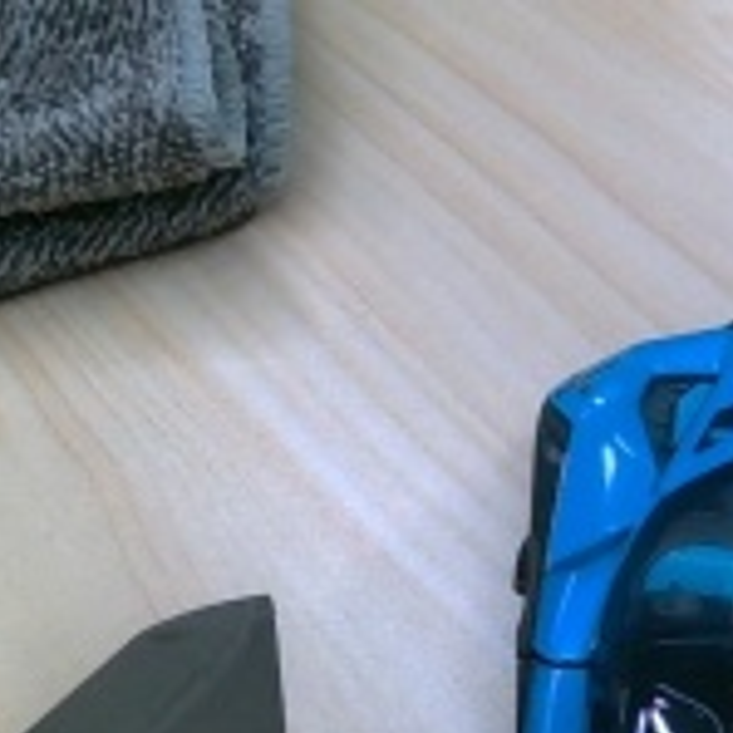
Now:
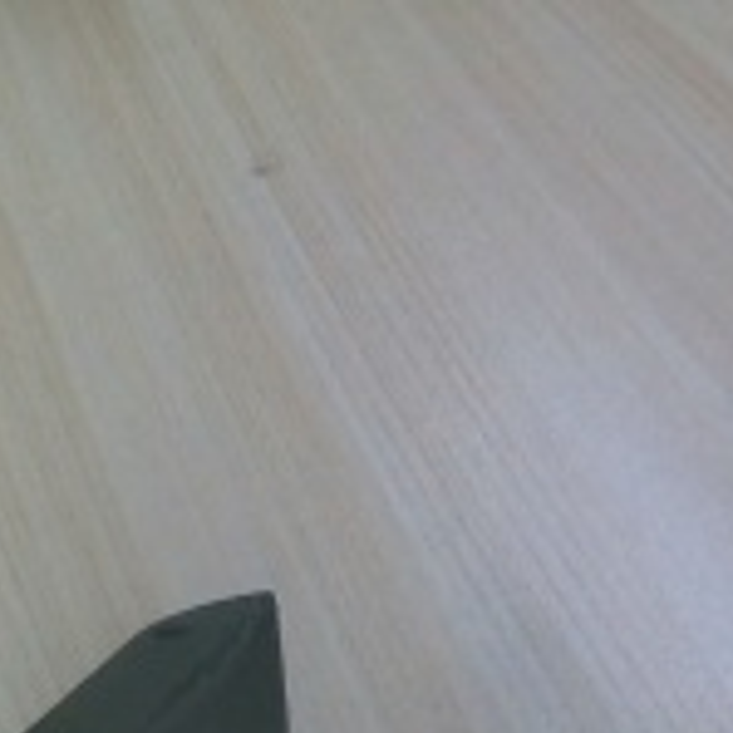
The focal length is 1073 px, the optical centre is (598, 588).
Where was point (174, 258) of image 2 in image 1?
out of view
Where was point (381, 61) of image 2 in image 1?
out of view
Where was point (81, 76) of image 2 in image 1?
out of view
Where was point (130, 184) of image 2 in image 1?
out of view
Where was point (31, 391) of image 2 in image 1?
out of view
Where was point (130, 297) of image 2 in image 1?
out of view
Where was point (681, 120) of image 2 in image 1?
out of view
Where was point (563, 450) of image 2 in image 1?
out of view
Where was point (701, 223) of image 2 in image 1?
out of view
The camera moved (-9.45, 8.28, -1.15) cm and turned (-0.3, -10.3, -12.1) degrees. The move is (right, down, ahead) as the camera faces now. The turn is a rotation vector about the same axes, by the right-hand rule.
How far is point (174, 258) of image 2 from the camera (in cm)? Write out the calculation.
In image 1: out of view, so can't triangulate
Estimated depth ≈ 17.2 cm
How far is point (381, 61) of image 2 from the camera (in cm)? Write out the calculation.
In image 1: out of view, so can't triangulate
Estimated depth ≈ 19.0 cm
